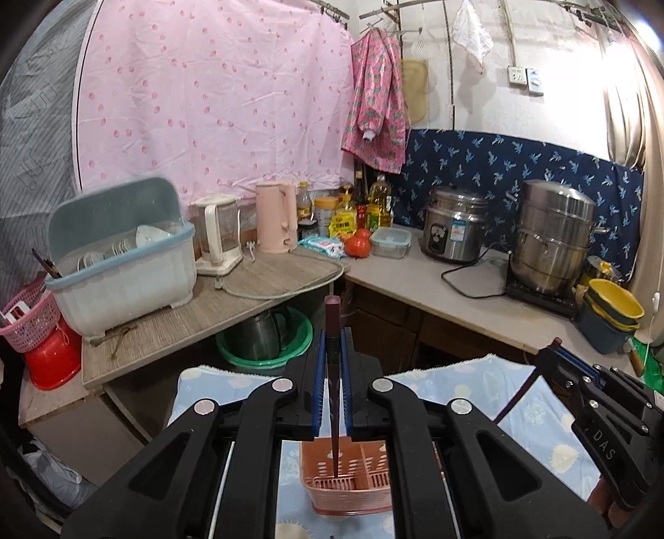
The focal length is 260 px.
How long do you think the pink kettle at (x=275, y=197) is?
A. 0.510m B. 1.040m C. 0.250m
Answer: C
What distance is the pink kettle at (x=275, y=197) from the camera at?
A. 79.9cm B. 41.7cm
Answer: A
